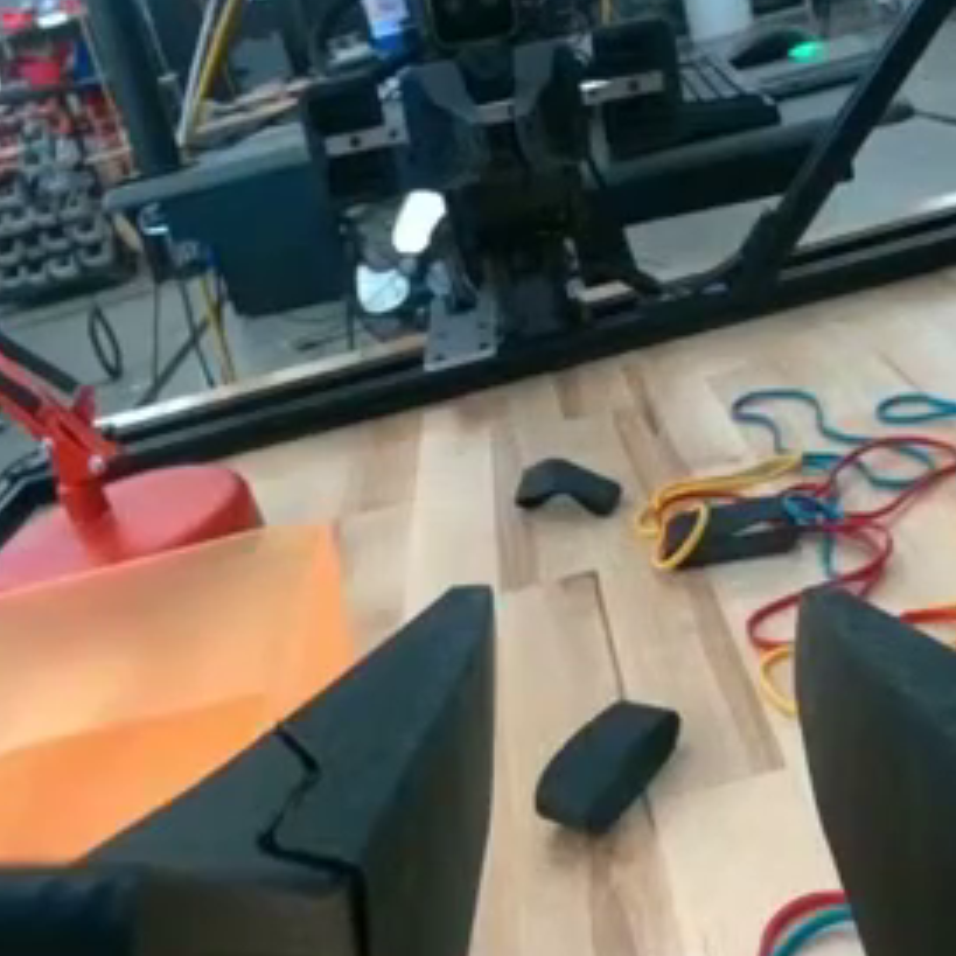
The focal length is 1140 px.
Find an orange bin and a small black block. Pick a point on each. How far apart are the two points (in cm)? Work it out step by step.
Orange bin: pixel (26, 719), depth ≈ 39.1 cm
Small black block: pixel (600, 772), depth ≈ 29.7 cm
Offset across the image ≈ 19.4 cm
Depth offset = 39.1 − 29.7 = 9.4 cm
Total distance = √(offset across the image² + depth offset²) = √(19.4² + 9.4²) = 21.6 cm
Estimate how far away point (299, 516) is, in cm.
47.6
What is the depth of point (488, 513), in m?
0.442
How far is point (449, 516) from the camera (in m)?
0.446
